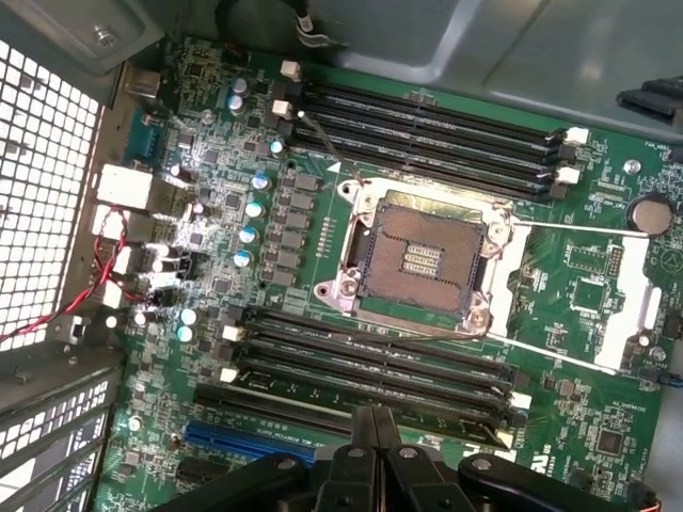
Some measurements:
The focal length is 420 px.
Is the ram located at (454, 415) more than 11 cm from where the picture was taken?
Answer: yes
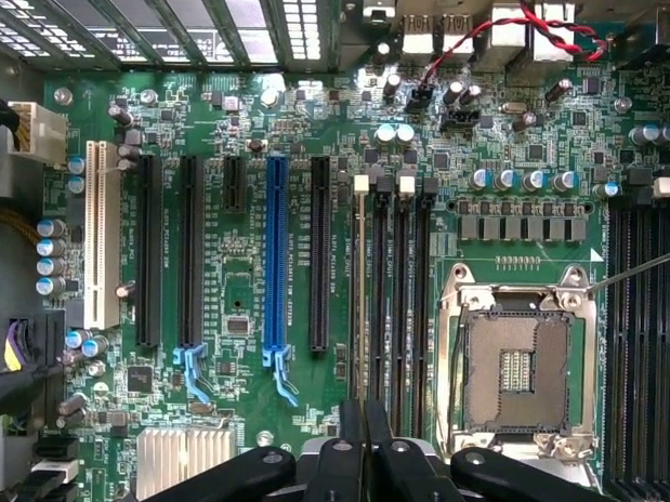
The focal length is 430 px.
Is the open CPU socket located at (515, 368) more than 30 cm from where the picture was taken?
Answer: no
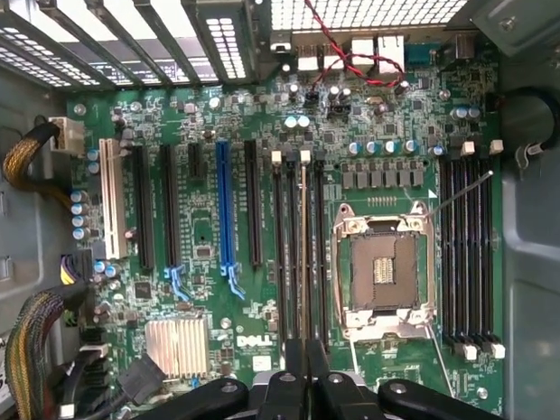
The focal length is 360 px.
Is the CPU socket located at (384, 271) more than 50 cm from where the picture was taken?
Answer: no
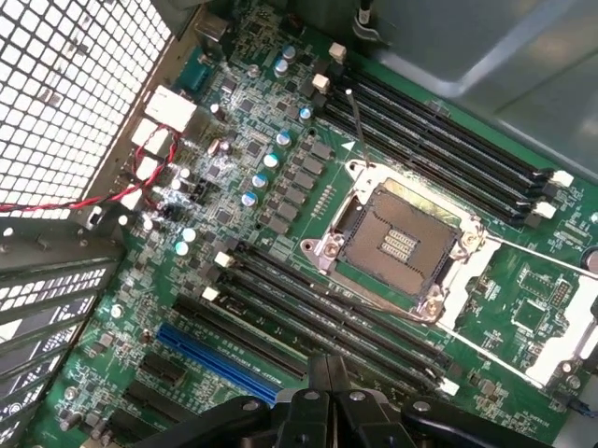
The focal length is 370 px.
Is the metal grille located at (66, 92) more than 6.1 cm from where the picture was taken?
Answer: yes
